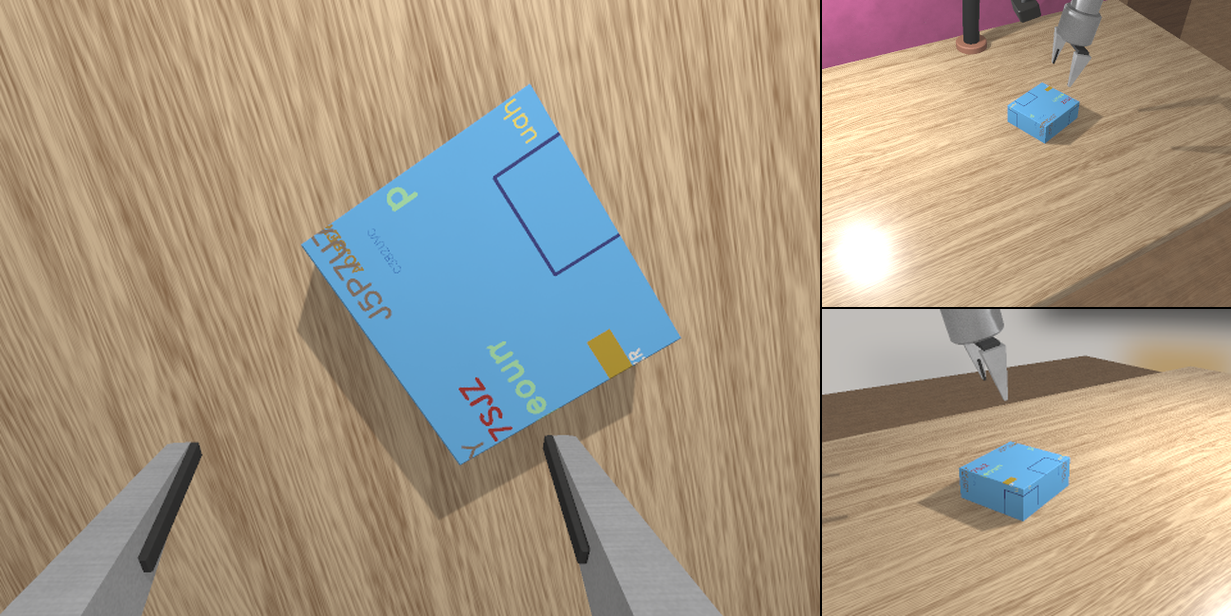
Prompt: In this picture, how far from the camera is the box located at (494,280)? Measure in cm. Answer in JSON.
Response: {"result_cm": 23.9}

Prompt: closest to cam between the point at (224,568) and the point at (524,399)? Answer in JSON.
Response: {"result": "point at (524,399)"}

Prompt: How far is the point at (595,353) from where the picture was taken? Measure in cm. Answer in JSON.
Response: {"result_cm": 24.5}

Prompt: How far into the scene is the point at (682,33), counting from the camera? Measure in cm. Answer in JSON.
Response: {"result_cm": 25.7}

